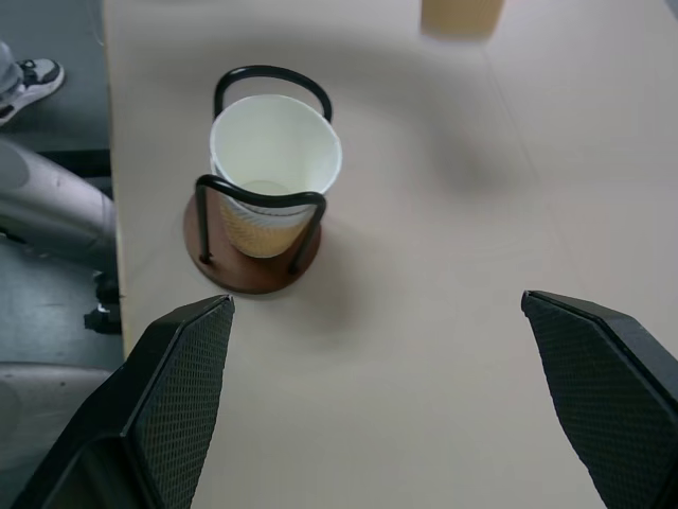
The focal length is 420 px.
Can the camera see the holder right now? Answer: Yes
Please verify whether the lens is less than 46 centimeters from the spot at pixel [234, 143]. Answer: Yes
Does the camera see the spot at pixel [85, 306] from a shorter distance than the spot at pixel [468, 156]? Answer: No
